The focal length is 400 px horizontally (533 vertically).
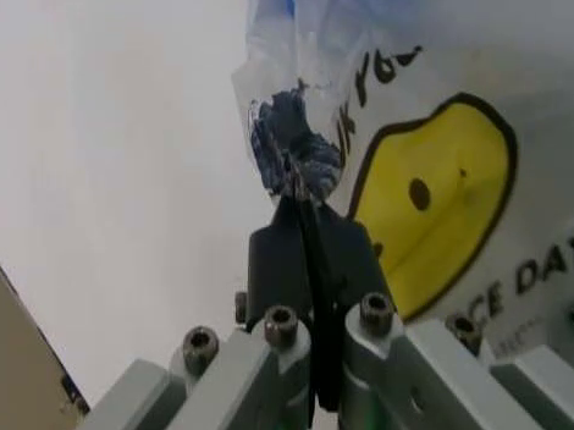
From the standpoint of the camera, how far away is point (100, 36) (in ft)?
1.39

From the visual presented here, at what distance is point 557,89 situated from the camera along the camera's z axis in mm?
255

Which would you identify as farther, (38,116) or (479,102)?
(38,116)

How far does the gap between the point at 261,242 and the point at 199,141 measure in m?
0.32

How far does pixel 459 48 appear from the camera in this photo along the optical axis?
0.861 ft

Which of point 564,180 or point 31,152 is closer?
point 564,180

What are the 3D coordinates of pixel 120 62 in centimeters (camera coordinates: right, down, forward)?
(-18.6, -12.7, 42.6)

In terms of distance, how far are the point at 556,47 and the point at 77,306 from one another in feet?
2.26

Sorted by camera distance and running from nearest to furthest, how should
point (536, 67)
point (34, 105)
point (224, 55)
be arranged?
point (536, 67) < point (224, 55) < point (34, 105)

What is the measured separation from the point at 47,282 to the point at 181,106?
0.45m

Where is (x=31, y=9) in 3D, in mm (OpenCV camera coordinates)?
(-313, -189, 457)

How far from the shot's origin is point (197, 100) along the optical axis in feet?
1.31

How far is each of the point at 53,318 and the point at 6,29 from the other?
1.322ft

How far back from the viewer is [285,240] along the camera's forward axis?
117mm

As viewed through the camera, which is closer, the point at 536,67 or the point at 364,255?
the point at 364,255

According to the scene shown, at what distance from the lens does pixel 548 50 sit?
0.826 ft

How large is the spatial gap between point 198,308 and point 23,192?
1.131 feet

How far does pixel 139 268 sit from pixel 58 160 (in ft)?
0.54

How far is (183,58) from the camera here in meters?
0.39

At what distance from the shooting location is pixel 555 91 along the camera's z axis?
0.26 metres

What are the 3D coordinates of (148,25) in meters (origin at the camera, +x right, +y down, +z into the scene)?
(-0.142, -0.145, 0.393)

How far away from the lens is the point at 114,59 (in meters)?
0.43

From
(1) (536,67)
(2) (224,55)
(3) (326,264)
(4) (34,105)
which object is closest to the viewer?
(3) (326,264)
